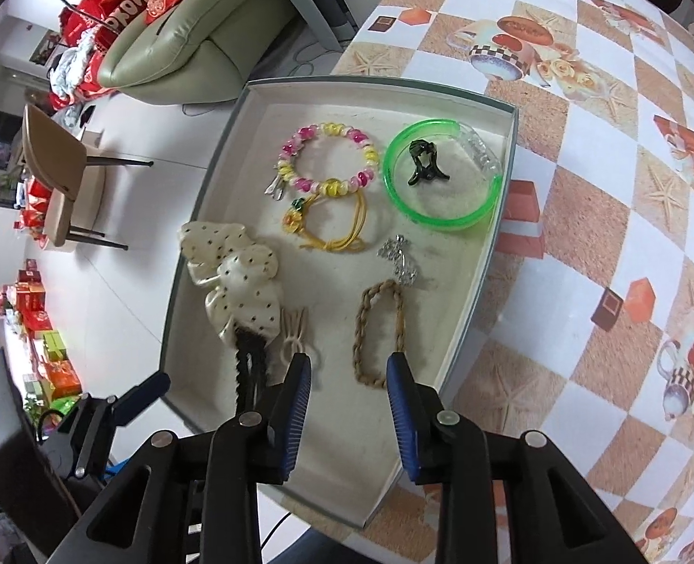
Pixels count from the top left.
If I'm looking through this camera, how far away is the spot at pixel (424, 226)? 7.1 in.
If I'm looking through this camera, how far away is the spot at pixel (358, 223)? 7.6 in.
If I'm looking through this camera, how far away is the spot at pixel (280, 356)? 8.1 in.
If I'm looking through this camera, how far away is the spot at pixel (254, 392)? 8.2 in.
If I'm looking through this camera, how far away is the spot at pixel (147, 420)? 43.3 in.
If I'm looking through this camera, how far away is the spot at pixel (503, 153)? 6.5 in.
